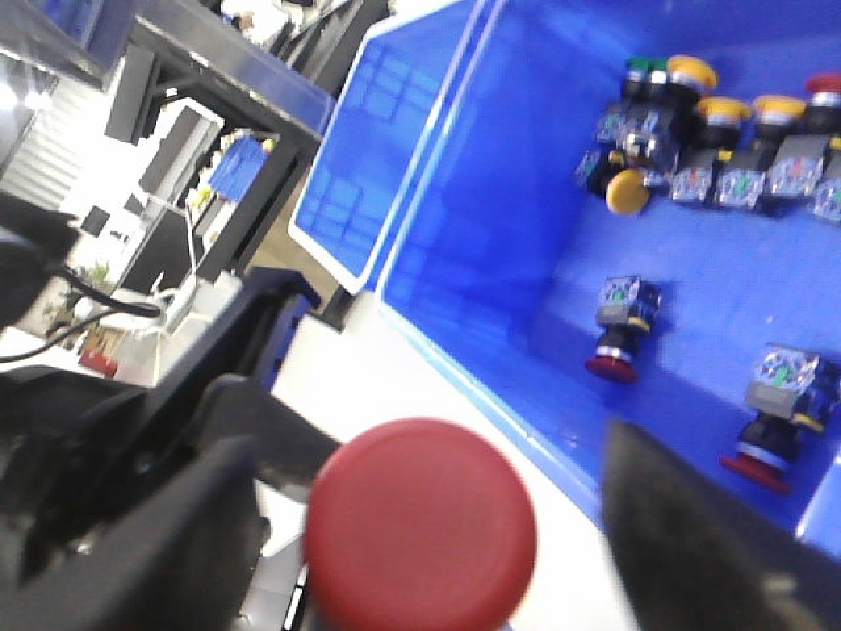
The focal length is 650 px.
(1) What's the straight-line gap from fingertip to the red mushroom button near (421, 525), in mm? Digits only.
Solution: 17
